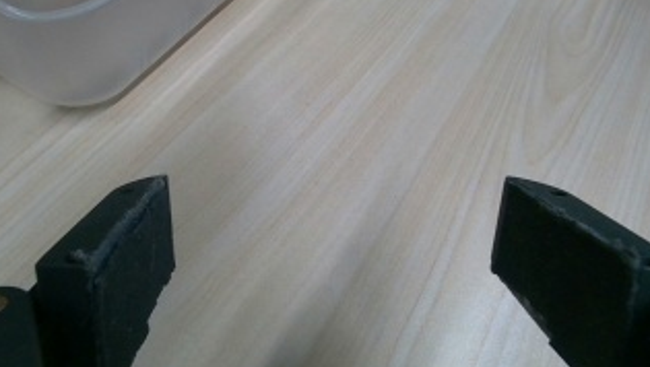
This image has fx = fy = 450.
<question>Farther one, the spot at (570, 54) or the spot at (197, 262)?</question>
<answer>the spot at (570, 54)</answer>
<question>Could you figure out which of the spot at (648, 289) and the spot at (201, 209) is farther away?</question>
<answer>the spot at (201, 209)</answer>
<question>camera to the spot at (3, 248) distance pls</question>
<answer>about 13.3 cm</answer>
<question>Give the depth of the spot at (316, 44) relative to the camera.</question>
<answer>about 20.6 cm</answer>
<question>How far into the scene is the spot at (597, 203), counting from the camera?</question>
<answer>about 18.7 cm</answer>
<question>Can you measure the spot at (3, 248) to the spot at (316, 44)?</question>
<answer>about 14.8 cm</answer>
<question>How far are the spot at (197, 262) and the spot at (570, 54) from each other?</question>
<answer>about 21.1 cm</answer>
